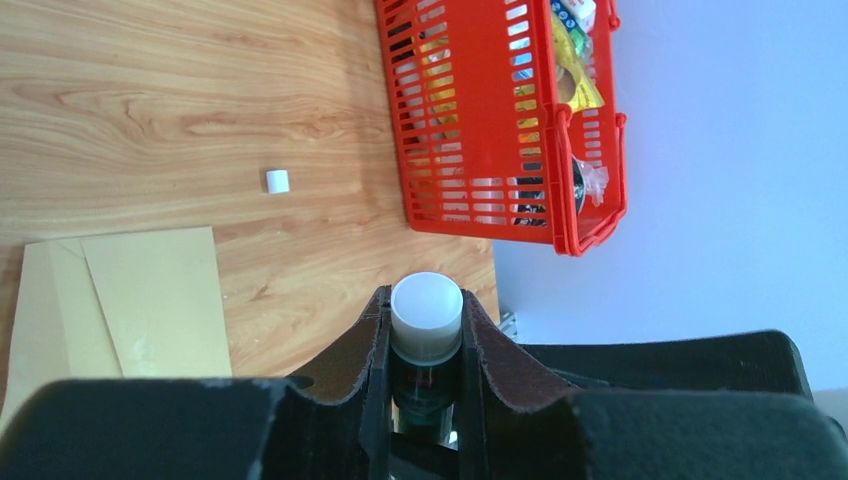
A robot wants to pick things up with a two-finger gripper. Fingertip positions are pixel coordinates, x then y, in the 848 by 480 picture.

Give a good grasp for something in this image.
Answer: [[258, 187], [288, 176]]

